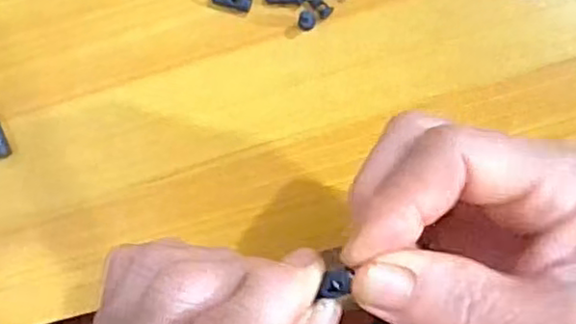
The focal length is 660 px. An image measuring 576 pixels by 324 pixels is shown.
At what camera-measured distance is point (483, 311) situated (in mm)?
186

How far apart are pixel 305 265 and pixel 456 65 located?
0.480 ft

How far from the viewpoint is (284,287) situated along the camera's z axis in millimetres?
184

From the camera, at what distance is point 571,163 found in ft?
0.643

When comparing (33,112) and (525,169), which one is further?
(33,112)

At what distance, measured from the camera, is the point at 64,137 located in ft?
1.036

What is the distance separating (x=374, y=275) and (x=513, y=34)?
0.522ft

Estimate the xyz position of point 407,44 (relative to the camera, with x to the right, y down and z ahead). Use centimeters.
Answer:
(5.4, -5.3, 30.2)

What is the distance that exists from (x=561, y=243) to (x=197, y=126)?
0.170 m

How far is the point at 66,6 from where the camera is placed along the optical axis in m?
0.315

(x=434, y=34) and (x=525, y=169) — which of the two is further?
(x=434, y=34)

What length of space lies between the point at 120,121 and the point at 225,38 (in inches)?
2.55

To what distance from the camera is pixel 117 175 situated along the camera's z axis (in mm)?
316

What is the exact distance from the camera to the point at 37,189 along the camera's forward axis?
320mm

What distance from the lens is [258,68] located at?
307mm

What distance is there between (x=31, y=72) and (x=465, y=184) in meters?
0.222

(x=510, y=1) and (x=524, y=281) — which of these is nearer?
(x=524, y=281)

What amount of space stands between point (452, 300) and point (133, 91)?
0.616ft

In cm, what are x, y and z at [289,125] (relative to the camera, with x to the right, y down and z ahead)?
(0.0, -1.7, 30.6)

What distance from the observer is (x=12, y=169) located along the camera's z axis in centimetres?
31.8

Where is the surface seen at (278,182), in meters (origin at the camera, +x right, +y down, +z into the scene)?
(-0.005, 0.009, 0.308)
